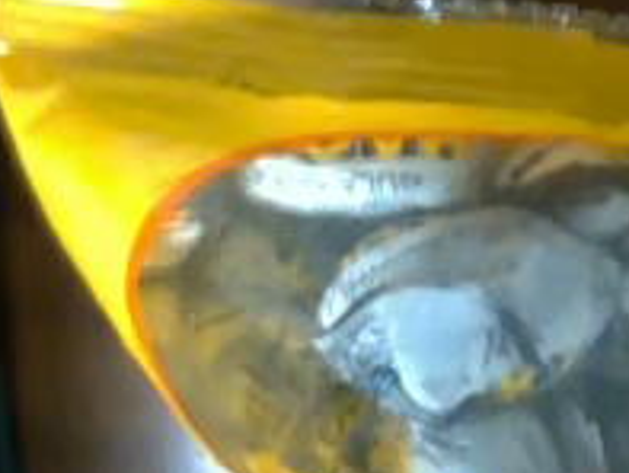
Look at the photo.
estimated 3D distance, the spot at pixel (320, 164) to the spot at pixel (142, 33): 2 cm
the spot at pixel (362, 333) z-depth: 10 cm
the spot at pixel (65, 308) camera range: 16 cm
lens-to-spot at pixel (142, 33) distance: 11 cm
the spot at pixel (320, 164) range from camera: 10 cm
